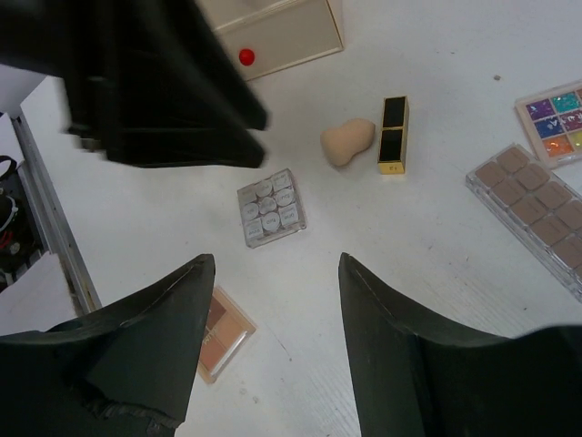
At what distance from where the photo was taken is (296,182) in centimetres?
38.6

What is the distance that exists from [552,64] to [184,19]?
1.076ft

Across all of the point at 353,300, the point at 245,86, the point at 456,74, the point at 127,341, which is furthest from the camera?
the point at 456,74

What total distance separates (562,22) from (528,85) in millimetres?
72

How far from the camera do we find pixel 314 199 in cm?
37.0

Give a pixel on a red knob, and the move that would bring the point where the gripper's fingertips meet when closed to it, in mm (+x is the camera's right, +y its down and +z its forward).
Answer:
[245,55], offset (-48, -219, 279)

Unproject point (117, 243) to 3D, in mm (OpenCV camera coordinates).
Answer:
(-226, 26, 463)

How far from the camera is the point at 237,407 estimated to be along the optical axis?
0.324 m

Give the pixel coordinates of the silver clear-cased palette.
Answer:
(271, 207)

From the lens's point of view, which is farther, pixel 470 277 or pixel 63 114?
pixel 63 114

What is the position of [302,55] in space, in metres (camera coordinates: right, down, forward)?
(0.014, -0.207, 0.437)

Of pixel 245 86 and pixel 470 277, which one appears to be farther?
pixel 470 277

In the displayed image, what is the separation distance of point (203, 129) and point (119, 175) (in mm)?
383

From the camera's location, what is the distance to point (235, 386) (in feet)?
1.087

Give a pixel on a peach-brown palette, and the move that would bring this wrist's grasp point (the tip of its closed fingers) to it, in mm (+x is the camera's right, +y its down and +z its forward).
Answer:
(218,332), offset (-65, 91, 202)

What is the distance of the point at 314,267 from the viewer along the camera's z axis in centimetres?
34.3

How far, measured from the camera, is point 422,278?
0.987 ft

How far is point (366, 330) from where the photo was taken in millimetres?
98

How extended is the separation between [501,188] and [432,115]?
4.08 inches

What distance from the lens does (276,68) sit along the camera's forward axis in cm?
45.6
